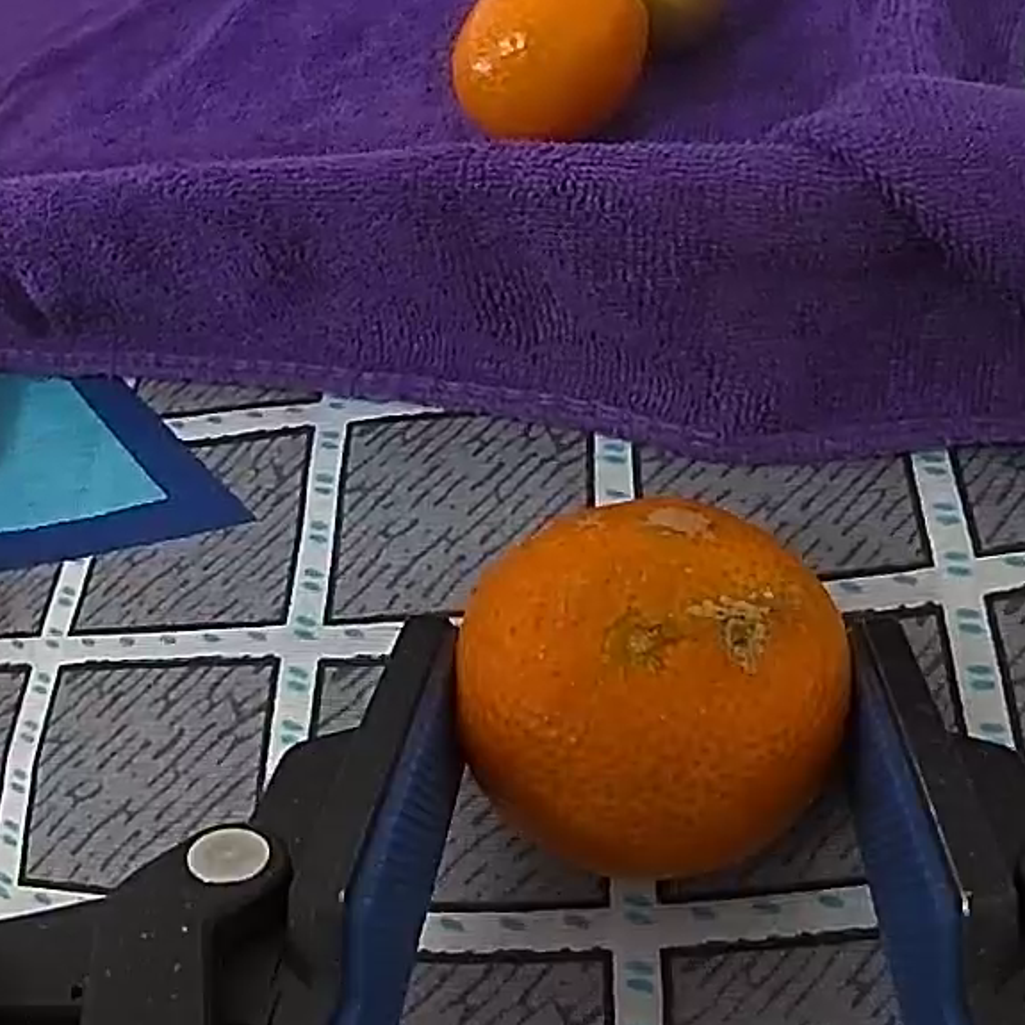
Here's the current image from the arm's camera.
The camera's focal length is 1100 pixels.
The estimated width of the larger orange at x=646, y=664 is 3.8 centimeters.
